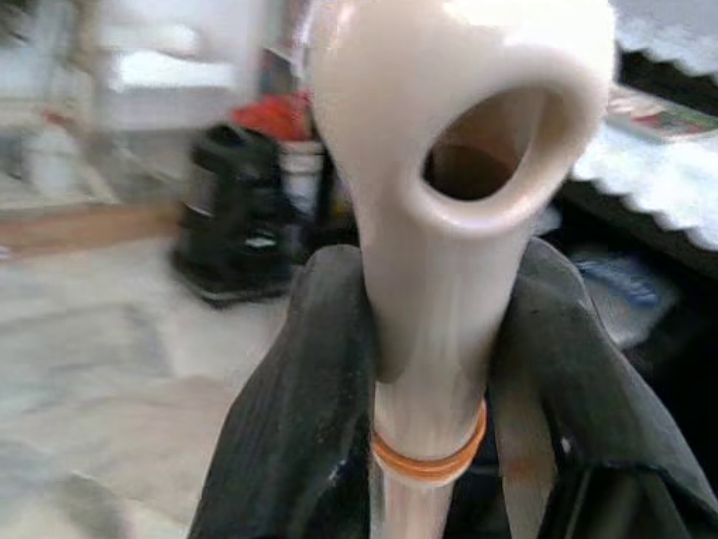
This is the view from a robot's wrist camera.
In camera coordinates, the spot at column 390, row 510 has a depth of 12.4 cm.
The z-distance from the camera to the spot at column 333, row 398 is 6.5 cm.
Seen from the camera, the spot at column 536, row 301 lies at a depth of 7.6 cm.
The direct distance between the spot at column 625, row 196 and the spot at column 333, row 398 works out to 90.0 cm.
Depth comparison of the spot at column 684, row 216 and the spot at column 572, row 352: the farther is the spot at column 684, row 216.
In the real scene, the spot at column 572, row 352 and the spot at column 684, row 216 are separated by 86.0 cm, point to point.
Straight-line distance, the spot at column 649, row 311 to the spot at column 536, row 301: 92.3 cm.
